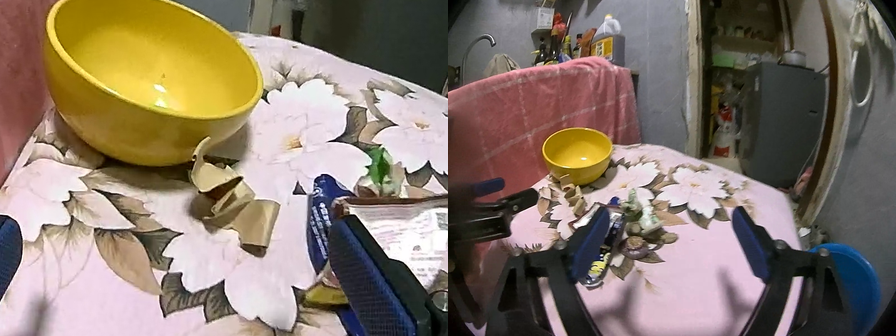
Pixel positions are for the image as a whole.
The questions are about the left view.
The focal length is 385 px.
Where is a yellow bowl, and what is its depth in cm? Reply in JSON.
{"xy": [151, 78], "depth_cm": 29.5}
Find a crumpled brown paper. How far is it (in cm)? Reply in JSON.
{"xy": [235, 203], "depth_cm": 19.3}
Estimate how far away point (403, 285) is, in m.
0.07
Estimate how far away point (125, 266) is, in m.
0.17
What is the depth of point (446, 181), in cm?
23.6
